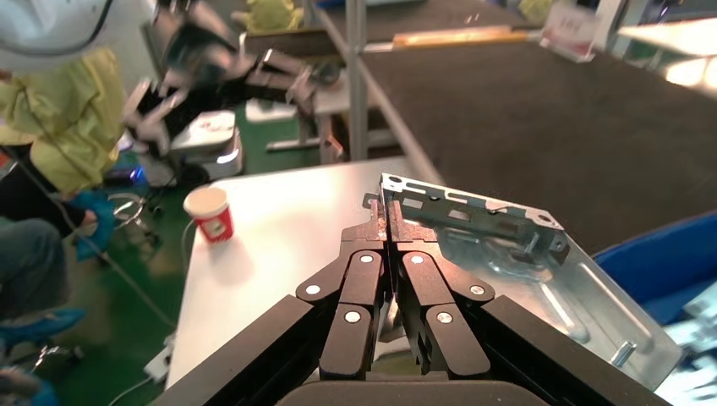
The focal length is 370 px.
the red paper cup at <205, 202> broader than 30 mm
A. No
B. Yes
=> B
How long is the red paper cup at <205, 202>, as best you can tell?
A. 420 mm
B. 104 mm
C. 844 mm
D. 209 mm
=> B
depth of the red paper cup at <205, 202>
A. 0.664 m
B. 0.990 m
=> A
